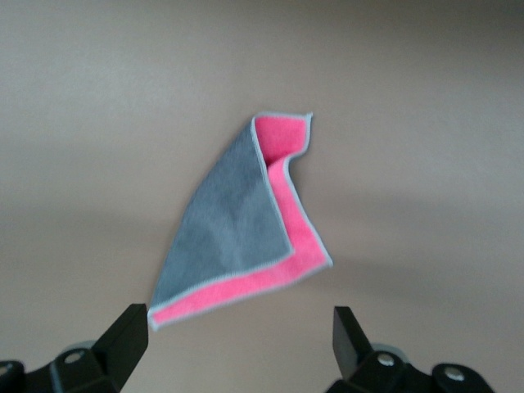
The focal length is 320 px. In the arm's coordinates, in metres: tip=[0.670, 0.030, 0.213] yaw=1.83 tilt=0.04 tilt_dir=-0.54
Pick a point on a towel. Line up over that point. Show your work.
Towel: at (237, 225)
Spot straight below the gripper: (258, 225)
Error right in the picture ≈ -0.023 m
Error up in the picture ≈ -0.001 m
Picture right, in the arm's axes = (cos(yaw), sin(yaw)) = (cos(1.83), sin(1.83)) = (-0.256, 0.967)
Picture up, in the arm's axes = (-sin(yaw), cos(yaw)) = (-0.967, -0.256)
Move = error right * picture right + error up * picture up = -0.023 * (-0.256, 0.967) + (-0.001) * (-0.967, -0.256) = (0.007, -0.022) m
Target = tip + move = (0.670, 0.030) + (0.007, -0.022) = (0.677, 0.008) m
Distance to move = sqrt(0.007^2 + (-0.022)^2) = 0.023 m
Lined up already (within 0.02 m)? 0.023 >= 0.02, so no
